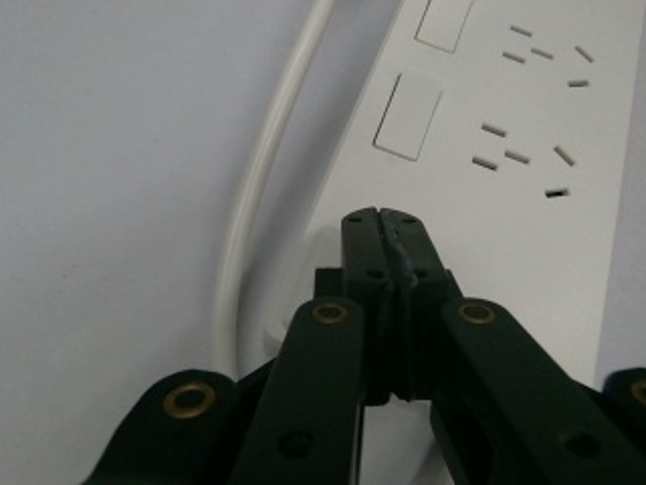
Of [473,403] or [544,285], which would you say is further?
[544,285]

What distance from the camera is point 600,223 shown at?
4.82 inches

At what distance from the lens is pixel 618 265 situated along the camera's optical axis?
14.7 cm

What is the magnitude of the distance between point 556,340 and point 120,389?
119 mm

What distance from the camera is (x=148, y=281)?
0.443 feet

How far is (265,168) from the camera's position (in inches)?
4.99

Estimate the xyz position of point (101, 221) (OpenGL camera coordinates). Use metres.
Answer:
(-0.069, 0.007, -0.140)

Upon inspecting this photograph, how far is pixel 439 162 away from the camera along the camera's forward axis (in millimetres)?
126

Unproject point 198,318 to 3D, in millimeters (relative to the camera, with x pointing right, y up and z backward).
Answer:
(-37, -23, -133)

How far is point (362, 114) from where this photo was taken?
0.426 feet

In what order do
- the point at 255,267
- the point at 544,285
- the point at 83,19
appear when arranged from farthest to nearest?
the point at 83,19
the point at 255,267
the point at 544,285

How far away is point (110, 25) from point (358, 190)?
118 mm

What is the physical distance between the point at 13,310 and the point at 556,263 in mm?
154

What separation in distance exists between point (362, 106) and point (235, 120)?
4.9 cm

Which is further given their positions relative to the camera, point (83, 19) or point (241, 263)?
point (83, 19)

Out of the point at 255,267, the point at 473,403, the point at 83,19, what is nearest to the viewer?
the point at 473,403

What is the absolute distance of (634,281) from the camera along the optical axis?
0.145 metres

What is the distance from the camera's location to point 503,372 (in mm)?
60

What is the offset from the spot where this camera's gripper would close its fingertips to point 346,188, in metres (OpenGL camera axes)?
(-0.010, 0.017, -0.011)

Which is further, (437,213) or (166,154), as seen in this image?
(166,154)

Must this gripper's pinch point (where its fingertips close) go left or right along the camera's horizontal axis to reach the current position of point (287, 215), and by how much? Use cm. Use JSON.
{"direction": "left", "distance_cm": 2.8}

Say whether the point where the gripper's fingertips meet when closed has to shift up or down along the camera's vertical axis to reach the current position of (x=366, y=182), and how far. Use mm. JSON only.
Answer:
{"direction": "up", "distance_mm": 19}

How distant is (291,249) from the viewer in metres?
0.142

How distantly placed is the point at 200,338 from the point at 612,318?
0.133 meters

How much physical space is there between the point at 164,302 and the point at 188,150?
5.2cm

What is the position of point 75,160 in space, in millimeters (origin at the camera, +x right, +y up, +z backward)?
(-80, 27, -146)

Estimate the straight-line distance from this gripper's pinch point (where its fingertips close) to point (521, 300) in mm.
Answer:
39
